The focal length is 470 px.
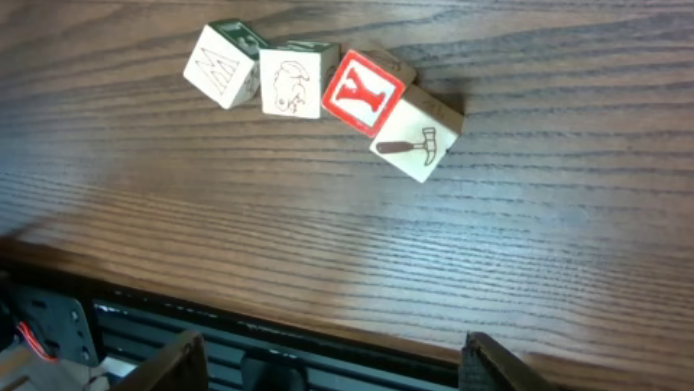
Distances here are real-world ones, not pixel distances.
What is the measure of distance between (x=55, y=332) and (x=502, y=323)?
336mm

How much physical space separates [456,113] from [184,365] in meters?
0.178

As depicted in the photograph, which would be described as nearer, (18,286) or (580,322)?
(580,322)

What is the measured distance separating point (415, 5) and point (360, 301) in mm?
176

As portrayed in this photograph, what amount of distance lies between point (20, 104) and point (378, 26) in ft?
0.843

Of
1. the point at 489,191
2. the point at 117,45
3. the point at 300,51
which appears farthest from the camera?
the point at 117,45

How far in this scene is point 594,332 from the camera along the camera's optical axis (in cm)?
25.7

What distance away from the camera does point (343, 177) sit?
263mm

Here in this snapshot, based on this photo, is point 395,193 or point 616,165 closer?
point 616,165

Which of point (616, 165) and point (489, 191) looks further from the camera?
point (489, 191)

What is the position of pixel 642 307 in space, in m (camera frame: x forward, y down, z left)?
(0.243, 0.057, -0.150)

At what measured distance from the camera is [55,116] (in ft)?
1.011

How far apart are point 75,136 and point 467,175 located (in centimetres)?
25.7

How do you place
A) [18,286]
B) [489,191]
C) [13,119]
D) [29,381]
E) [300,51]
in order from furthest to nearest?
1. [29,381]
2. [18,286]
3. [13,119]
4. [489,191]
5. [300,51]

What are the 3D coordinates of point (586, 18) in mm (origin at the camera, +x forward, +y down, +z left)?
(196, -74, -100)

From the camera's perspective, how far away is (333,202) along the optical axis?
0.891ft

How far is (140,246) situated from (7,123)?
5.09 inches

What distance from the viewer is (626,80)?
202 mm

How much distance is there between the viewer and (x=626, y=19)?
7.58 inches

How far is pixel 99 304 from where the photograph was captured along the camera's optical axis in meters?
0.351

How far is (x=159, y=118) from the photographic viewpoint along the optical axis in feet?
0.929

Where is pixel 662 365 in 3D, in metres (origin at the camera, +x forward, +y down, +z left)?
(0.254, 0.090, -0.167)

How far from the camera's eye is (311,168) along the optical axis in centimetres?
26.6
